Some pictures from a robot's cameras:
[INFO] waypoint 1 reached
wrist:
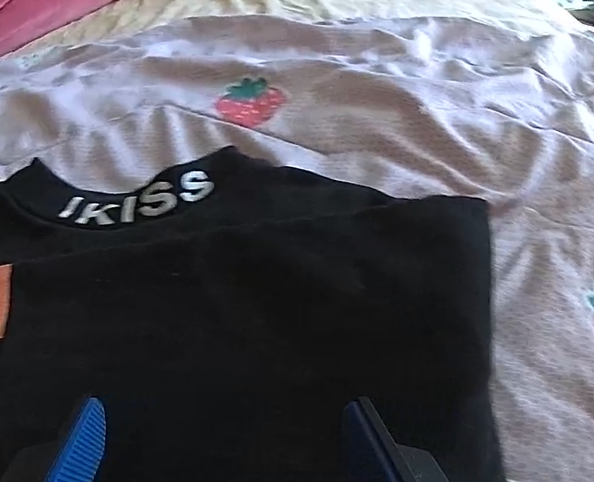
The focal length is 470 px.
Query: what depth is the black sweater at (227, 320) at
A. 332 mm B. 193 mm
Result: B.
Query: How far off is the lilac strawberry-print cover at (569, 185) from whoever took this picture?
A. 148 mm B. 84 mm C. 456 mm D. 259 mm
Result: D.
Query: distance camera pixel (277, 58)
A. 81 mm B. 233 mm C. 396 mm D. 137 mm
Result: C.
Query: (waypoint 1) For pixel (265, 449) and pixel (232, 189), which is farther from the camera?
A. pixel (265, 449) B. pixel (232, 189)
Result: B.
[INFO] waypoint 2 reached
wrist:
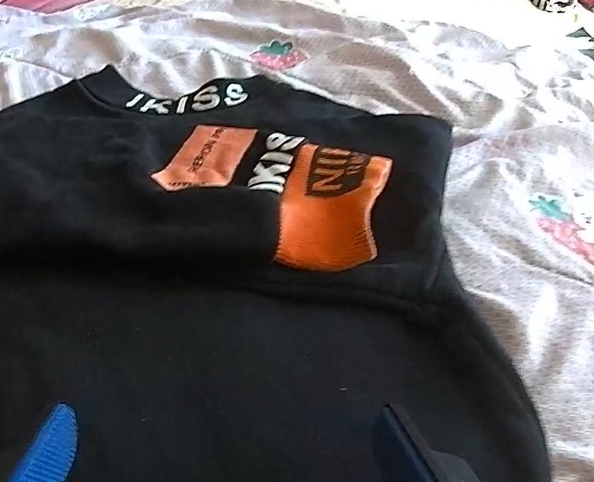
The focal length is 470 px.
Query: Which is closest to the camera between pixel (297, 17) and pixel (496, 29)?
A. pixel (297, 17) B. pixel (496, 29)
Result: A.
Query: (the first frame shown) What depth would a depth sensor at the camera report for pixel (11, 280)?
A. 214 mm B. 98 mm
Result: A.
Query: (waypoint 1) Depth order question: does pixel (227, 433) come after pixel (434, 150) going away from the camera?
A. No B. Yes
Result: A.
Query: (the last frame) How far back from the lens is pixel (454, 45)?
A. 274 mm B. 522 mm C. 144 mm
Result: B.
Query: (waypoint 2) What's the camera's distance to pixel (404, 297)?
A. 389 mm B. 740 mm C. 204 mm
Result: C.
